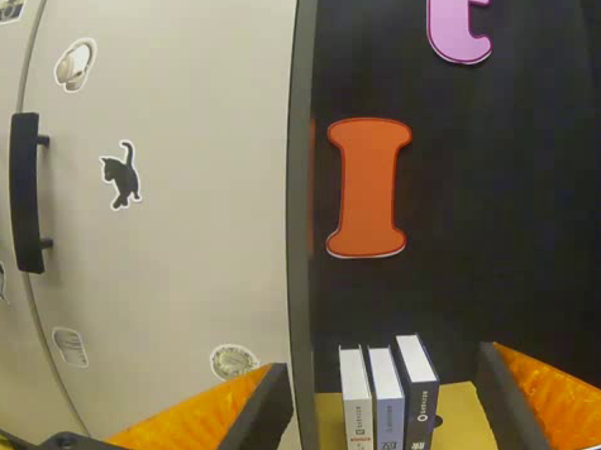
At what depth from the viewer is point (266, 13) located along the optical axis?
0.863ft

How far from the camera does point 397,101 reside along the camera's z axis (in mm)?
722

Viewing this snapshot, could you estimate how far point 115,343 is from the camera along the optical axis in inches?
12.09

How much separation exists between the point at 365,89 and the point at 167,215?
0.566m

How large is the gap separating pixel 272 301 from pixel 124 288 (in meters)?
0.120

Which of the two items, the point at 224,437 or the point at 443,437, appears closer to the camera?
the point at 224,437

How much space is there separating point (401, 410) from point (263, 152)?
0.347m

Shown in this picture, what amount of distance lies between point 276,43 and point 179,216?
0.160 metres

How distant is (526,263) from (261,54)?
2.350 feet

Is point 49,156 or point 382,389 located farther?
point 382,389

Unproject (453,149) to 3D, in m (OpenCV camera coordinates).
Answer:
(0.294, -0.164, 0.723)

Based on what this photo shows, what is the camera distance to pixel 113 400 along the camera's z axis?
319mm

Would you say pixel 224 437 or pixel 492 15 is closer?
pixel 224 437

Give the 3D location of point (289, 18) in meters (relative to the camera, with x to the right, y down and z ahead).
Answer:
(-0.015, -0.172, 0.263)

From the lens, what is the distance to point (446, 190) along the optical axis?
0.733 metres

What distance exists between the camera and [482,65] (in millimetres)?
700

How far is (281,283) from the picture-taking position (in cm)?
29.4

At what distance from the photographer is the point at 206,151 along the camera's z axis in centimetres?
28.0

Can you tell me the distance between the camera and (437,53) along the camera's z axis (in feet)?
2.313

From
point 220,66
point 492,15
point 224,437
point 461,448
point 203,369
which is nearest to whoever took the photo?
point 224,437

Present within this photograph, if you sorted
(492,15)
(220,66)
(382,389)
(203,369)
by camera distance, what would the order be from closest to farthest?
(220,66) < (203,369) < (382,389) < (492,15)

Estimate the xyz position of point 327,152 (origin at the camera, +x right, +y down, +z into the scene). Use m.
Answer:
(0.047, -0.149, 0.717)

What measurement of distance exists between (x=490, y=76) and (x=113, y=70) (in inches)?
28.23
